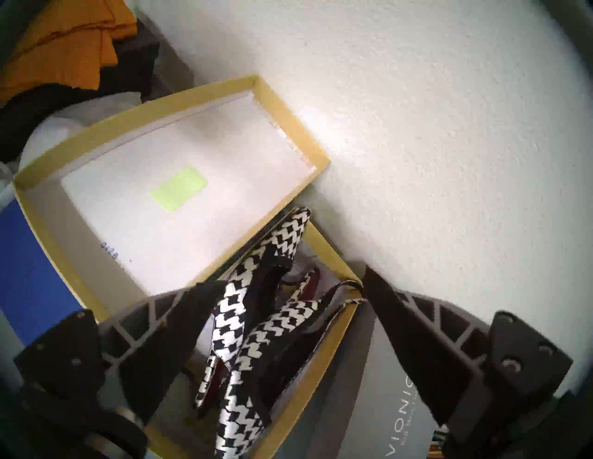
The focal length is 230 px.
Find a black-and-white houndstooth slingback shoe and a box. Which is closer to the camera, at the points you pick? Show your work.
Black-and-white houndstooth slingback shoe: at (250, 292), depth ≈ 21.0 cm
Box: at (118, 246), depth ≈ 16.3 cm
Comparison: 16.3 < 21.0
Closer: box
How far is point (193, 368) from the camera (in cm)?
23.4
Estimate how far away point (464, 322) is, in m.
0.07
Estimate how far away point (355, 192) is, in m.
0.31
